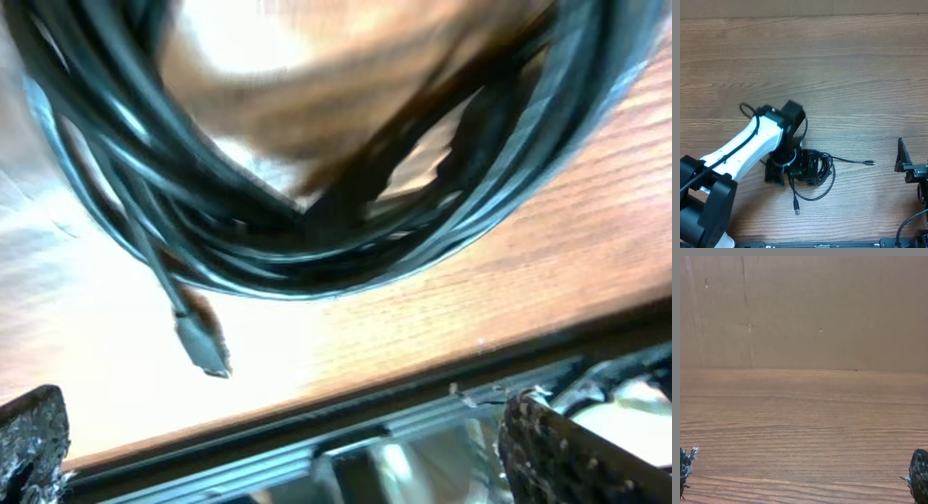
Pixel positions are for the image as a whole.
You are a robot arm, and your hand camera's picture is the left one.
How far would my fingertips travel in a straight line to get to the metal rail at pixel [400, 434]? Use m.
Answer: 0.197 meters
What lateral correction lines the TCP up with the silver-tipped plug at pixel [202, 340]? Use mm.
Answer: 32 millimeters to the left
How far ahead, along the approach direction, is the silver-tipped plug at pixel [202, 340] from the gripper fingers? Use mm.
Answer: 69 millimeters
